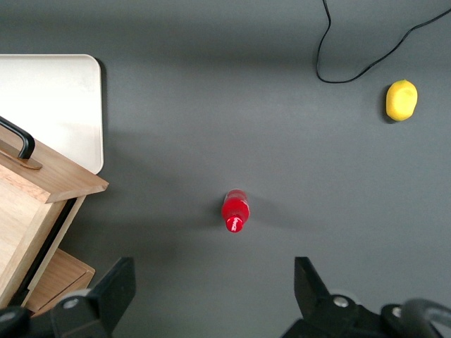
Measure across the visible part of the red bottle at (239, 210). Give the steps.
Real span: about 5.0 cm
Opposite edges: (221, 210), (249, 210)
Span in pixels = 249 - 221 = 28 px
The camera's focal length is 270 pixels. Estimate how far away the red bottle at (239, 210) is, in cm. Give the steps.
Distance from the camera = focal length * real span / span in pixels = 270 * 5.0 / 28 = 48.2 cm
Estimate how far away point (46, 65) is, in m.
0.60
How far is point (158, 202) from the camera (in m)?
0.62
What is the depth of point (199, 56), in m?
0.58
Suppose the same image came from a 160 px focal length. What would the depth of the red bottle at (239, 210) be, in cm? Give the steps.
Distance from the camera = focal length * real span / span in pixels = 160 * 5.0 / 28 = 28.6 cm
